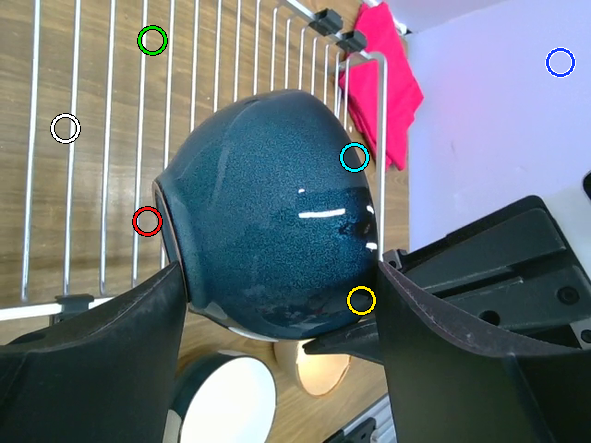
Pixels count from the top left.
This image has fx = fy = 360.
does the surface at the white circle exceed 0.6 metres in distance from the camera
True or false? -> false
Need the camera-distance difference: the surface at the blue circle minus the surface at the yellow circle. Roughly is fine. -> roughly 0.48 metres
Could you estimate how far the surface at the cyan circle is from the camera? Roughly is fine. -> roughly 0.15 metres
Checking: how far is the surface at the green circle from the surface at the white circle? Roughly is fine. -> roughly 0.12 metres
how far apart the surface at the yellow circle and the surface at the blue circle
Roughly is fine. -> roughly 0.72 metres
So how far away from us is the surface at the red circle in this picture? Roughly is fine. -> roughly 0.33 metres
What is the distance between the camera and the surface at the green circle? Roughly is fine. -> roughly 0.33 metres
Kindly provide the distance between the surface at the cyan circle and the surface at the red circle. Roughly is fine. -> roughly 0.25 metres
